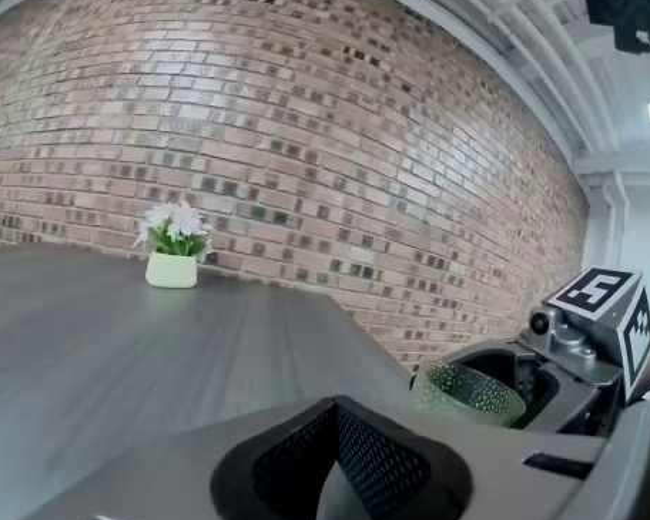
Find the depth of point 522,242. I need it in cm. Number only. 112.4
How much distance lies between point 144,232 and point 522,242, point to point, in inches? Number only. 73.5
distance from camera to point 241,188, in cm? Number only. 71.0
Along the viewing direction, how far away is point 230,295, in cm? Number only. 52.6
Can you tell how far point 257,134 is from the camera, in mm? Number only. 701
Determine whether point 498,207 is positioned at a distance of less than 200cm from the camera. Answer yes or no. yes
